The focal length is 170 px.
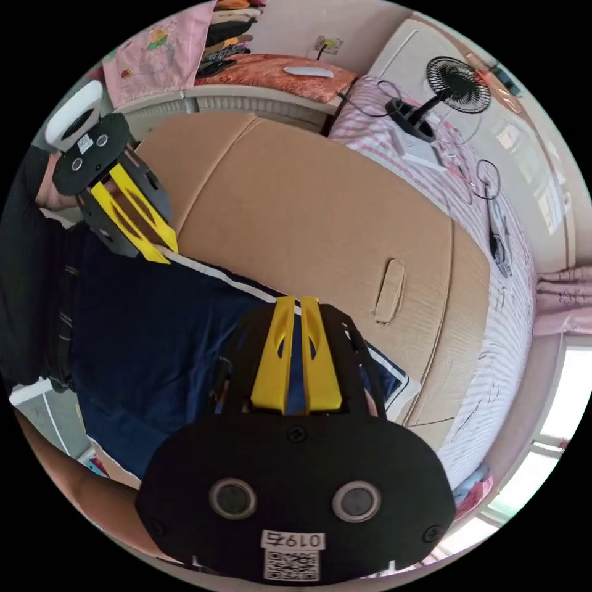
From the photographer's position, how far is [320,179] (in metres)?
0.211

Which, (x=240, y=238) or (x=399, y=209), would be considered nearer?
(x=240, y=238)

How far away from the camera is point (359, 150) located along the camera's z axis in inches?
9.11

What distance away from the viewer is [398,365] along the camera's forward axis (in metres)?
0.224

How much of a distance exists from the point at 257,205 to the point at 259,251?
0.206 ft

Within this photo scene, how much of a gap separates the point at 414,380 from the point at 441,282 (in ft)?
0.596

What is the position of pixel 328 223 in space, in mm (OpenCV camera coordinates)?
(39, -102, 211)

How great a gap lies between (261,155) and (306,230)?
139 millimetres

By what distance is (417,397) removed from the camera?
22.6 centimetres

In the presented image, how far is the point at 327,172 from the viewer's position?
21.4 centimetres

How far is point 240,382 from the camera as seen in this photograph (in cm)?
6.4

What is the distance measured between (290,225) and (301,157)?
0.123 m

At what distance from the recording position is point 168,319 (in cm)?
16.1

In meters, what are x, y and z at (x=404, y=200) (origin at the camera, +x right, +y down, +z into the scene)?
(0.189, -0.180, 0.244)

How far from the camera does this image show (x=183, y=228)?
17.4cm

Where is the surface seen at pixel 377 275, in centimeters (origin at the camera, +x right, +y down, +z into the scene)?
(10.9, -3.6, 22.3)

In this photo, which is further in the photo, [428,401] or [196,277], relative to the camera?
[428,401]

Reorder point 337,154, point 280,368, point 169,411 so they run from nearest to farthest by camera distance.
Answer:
1. point 280,368
2. point 169,411
3. point 337,154

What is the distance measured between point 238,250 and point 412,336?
273 mm

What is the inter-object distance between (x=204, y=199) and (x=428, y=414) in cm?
51.6

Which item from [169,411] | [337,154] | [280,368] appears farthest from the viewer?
[337,154]

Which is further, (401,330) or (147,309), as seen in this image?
(401,330)

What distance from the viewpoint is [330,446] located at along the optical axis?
41 mm
